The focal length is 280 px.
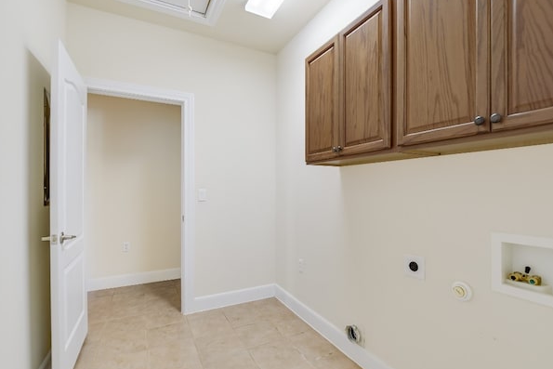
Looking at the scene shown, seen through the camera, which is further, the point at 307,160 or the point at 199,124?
the point at 199,124

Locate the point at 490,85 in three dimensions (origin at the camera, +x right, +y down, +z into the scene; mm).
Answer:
(718, -331, 933)

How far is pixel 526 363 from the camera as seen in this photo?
1088 mm

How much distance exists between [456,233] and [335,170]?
1.01m

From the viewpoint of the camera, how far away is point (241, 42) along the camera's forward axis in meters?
2.94

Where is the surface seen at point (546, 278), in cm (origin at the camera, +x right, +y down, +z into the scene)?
(104, 36, 105)

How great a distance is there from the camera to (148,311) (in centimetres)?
277

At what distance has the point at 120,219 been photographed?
3559mm

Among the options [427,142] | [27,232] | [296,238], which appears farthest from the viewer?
[296,238]

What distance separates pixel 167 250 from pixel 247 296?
4.65 ft

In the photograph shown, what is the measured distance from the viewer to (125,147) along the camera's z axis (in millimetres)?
3594

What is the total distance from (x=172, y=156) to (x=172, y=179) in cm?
31

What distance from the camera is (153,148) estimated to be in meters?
3.74

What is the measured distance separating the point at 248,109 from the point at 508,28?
2417 millimetres

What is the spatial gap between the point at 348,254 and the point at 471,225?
0.92 metres

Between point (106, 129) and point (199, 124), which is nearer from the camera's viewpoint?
point (199, 124)

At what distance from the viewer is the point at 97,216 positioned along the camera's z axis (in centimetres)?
345

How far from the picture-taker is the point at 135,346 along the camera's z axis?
2.18 m

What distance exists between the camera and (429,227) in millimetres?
1468

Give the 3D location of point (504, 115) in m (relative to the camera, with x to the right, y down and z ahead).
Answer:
(0.73, -0.22, 0.89)

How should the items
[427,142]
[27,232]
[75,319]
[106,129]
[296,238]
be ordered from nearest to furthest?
[427,142] < [27,232] < [75,319] < [296,238] < [106,129]

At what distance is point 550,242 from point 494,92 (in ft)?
1.96

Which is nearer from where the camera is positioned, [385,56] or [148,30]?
[385,56]
